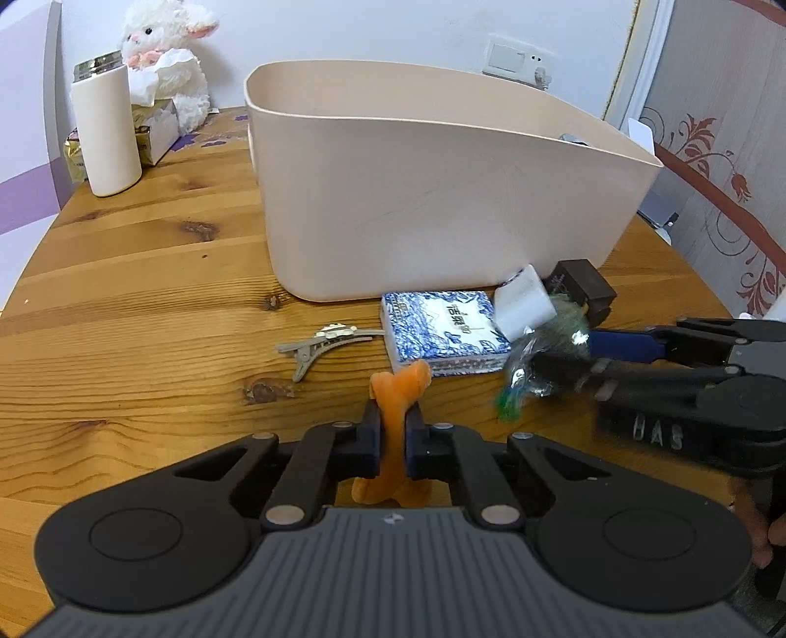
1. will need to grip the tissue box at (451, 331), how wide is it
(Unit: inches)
Somewhere near 2.5 inches.
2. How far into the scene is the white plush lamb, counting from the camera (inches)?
I'd say 12.1 inches.
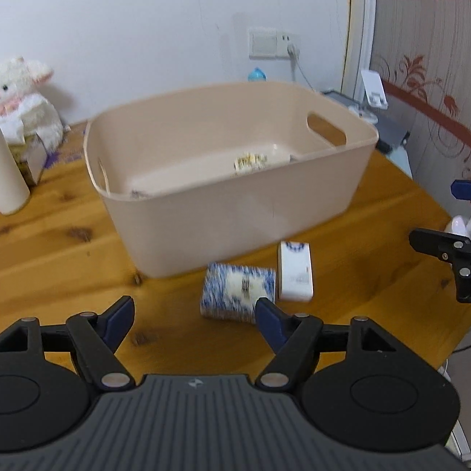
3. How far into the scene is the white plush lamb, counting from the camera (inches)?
I'd say 15.0 inches.
